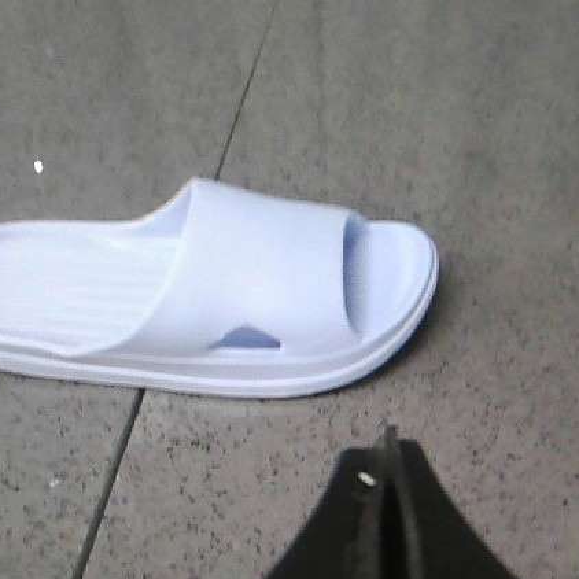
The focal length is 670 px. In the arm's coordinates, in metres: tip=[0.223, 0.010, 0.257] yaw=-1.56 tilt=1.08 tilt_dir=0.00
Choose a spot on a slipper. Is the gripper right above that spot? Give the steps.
Slipper: at (238, 291)
Going straight down, the gripper lands: below the picture
Offset right in the picture ~ -0.059 m
Offset up in the picture ~ 0.144 m
Picture right, in the arm's axes = (cos(yaw), sin(yaw)) = (cos(-1.56), sin(-1.56)) = (0.011, -1.000)
Picture up, in the arm's axes = (-sin(yaw), cos(yaw)) = (1.000, 0.011)
Move = offset right * picture right + offset up * picture up = -0.059 * (0.011, -1.000) + 0.144 * (1.000, 0.011) = (0.143, 0.061) m
New position = tip + move = (0.223, 0.010) + (0.143, 0.061) = (0.366, 0.071) m
Length of the move = sqrt(0.143**2 + 0.061**2) = 0.155 m
Lined up (within 0.02 m)? 0.155 >= 0.02, so no
